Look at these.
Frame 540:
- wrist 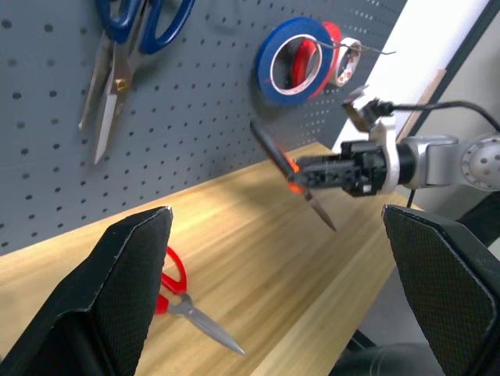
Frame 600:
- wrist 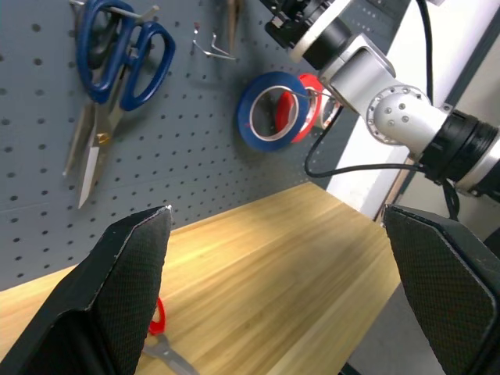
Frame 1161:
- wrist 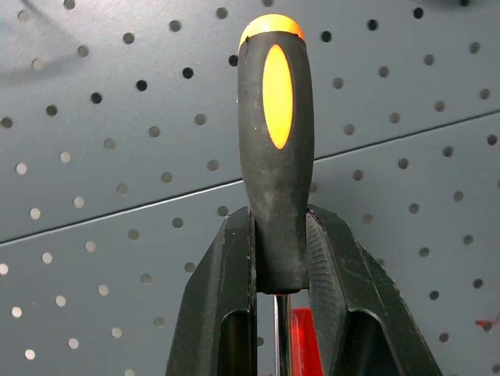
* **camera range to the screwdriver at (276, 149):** 0.088 m
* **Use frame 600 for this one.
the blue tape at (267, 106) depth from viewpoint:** 0.468 m
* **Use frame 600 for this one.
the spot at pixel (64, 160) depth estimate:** 0.289 m
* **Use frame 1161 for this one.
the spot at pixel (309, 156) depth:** 0.092 m
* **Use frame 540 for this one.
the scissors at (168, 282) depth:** 0.327 m
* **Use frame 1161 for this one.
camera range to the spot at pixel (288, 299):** 0.094 m
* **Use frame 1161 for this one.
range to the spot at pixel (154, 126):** 0.203 m
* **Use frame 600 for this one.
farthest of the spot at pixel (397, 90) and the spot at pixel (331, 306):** the spot at pixel (331, 306)
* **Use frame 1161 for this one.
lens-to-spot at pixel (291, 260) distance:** 0.087 m
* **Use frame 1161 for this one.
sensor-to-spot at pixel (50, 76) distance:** 0.203 m
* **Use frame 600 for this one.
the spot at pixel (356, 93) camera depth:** 0.291 m
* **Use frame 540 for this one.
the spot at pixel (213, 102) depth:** 0.388 m
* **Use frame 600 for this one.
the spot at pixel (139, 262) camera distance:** 0.077 m
